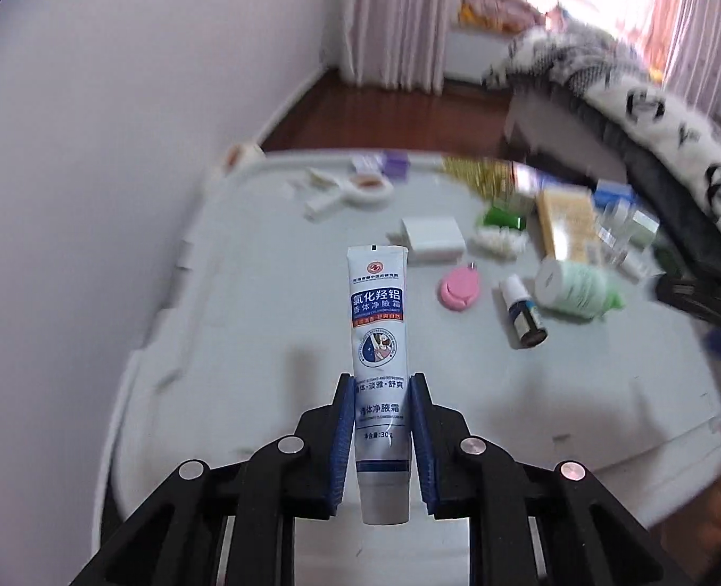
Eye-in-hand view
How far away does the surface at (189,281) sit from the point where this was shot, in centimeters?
Approximately 26.7 cm.
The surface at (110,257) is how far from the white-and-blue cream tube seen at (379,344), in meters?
About 0.538 m.
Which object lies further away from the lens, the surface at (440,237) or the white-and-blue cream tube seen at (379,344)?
The surface at (440,237), by depth.
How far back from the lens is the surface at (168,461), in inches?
It's 6.9 in away.
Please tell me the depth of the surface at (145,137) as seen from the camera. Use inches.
I'd say 17.8 in.
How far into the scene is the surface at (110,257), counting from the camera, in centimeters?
Close to 42.9 cm.
